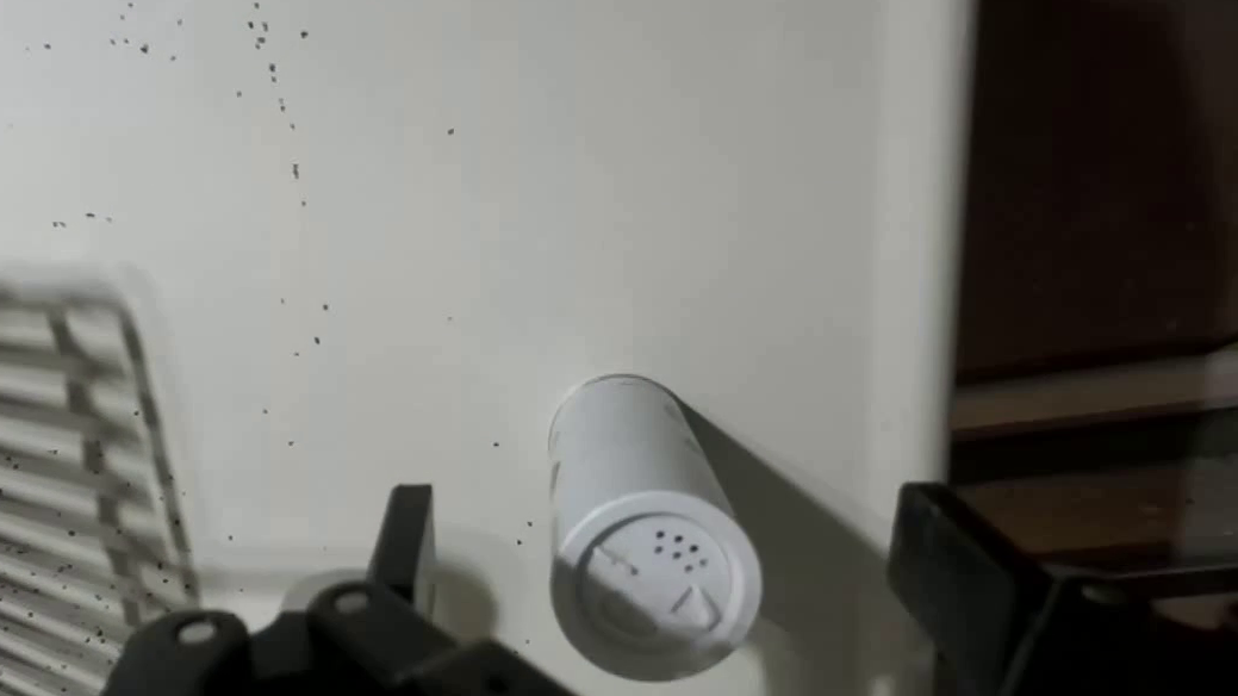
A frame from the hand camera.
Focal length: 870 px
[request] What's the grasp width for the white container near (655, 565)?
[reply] Best guess: 3.6 cm.
